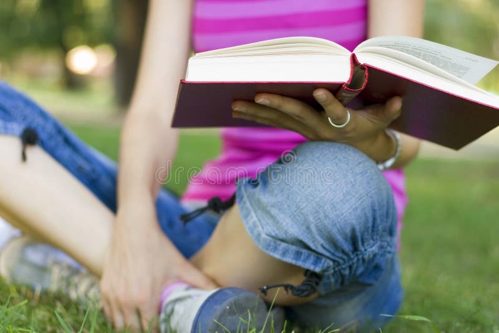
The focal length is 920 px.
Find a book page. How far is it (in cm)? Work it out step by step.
Pixel: (270, 68)
Edge pixels: (188, 69), (348, 68)
Size in the image = √((348 − 188)² + (69 − 68)²) = 160 px
Actual size ≈ 13.5 cm
Distance = focal length × actual size / size in the image = 920 × 13.5 / 160 = 77.6 cm
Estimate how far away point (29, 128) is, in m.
0.91
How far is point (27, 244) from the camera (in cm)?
100.1
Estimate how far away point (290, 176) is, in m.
0.84
